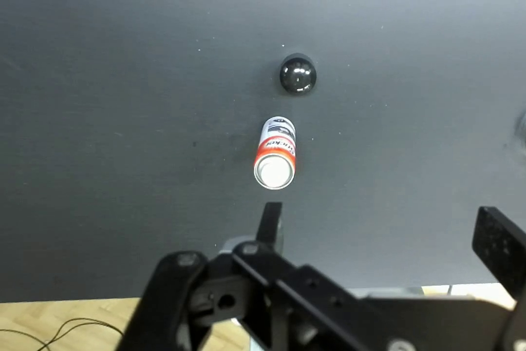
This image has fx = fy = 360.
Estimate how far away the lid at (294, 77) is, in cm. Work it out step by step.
Real span ≈ 5.1 cm
Edge pixels: (283, 87), (312, 64)
Apparent span = √((312 − 283)² + (87 − 64)²) = 37 px
Distance from the camera = focal length × real span / apparent span = 360 × 5.1 / 37 = 49.6 cm
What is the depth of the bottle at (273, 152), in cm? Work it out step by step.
Real span ≈ 5.1 cm
Edge pixels: (257, 152), (295, 153)
Apparent span = √((295 − 257)² + (153 − 152)²) = 38 px
Distance from the camera = focal length × real span / apparent span = 360 × 5.1 / 38 = 48.3 cm
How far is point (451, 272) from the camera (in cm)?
74.7
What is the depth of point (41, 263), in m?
0.679
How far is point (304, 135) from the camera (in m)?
0.584
